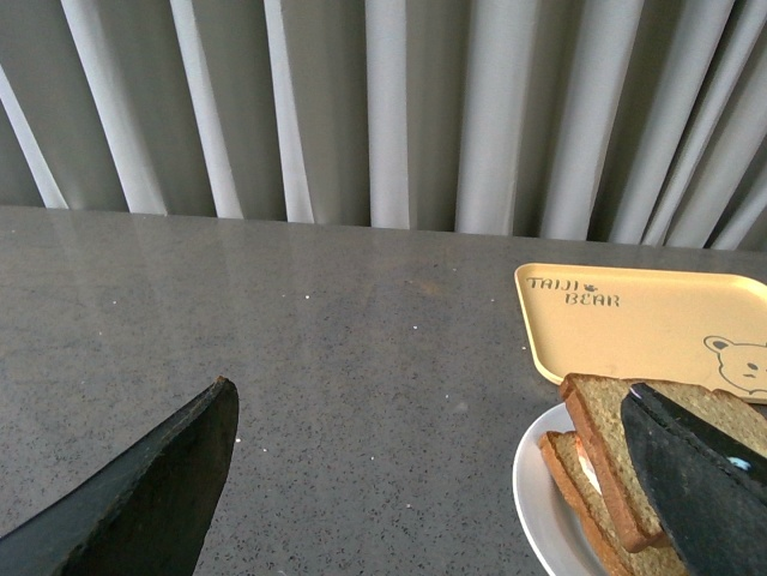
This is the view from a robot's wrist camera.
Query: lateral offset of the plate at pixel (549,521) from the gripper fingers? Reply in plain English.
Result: Estimate: 9.8 centimeters right.
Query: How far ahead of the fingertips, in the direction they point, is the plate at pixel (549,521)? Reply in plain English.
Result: 11.4 centimeters or so.
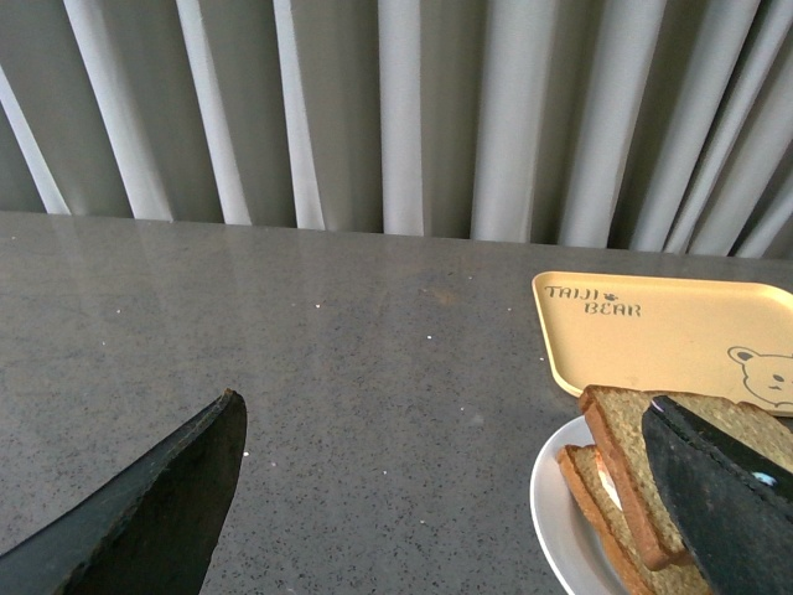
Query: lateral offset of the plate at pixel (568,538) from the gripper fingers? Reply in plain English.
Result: Estimate: 9.8 centimeters right.
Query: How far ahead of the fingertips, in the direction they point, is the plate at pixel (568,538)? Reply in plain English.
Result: 11.4 centimeters or so.
